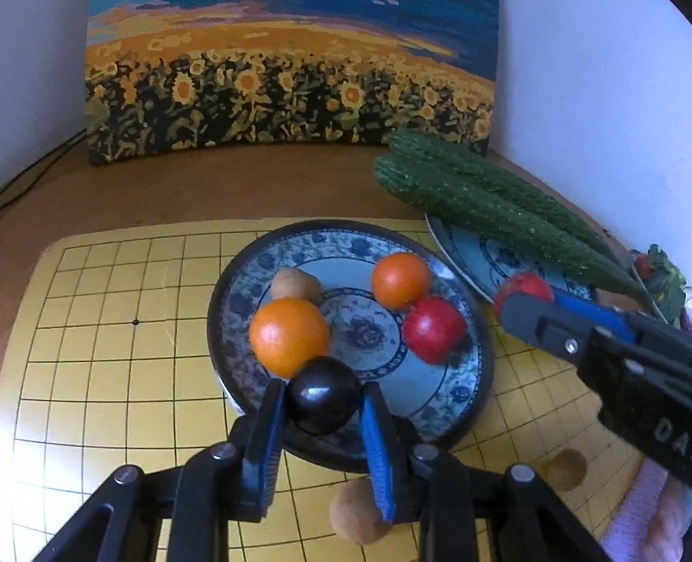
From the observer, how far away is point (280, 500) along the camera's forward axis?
0.106m

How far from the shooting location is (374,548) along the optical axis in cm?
9.9

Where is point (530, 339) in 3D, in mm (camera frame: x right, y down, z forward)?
(76, 22, 117)

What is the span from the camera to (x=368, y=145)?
34.7cm

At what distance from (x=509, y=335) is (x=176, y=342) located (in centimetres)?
20.1

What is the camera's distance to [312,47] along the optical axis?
0.267 m

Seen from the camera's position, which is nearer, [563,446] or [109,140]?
[563,446]

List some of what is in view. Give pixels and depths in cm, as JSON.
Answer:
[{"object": "sunflower painting", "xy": [292, 52], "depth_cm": 26.2}, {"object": "yellow grid mat", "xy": [122, 368], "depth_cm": 12.5}, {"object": "dark plum", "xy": [322, 395], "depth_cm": 10.4}, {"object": "brown kiwi", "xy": [295, 285], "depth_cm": 15.1}, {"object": "red apple", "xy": [433, 327], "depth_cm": 14.4}, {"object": "blue-patterned fruit plate", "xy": [461, 400], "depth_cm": 14.5}]

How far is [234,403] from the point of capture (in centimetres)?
11.4

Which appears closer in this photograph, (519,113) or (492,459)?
(492,459)

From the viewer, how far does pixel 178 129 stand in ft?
0.848

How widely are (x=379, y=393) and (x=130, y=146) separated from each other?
0.310 metres

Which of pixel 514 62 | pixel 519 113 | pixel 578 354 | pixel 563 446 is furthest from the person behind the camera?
pixel 519 113

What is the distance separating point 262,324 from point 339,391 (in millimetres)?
43

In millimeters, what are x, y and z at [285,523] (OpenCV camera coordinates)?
(-22, 96, 100)

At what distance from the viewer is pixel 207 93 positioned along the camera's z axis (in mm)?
253

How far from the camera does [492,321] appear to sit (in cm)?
20.1

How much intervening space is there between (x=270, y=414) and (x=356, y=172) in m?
0.254
